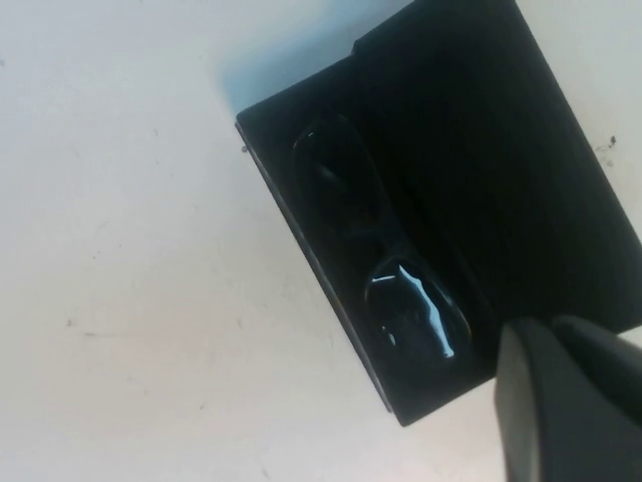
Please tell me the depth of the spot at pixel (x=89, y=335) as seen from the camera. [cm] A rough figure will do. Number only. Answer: 33
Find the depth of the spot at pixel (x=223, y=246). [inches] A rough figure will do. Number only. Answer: 13
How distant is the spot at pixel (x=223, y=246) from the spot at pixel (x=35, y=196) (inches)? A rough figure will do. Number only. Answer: 4
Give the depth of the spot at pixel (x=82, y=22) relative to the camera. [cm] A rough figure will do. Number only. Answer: 34
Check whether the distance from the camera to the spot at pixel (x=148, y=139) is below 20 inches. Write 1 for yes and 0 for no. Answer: 1
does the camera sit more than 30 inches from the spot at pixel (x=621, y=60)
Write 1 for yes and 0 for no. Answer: 0
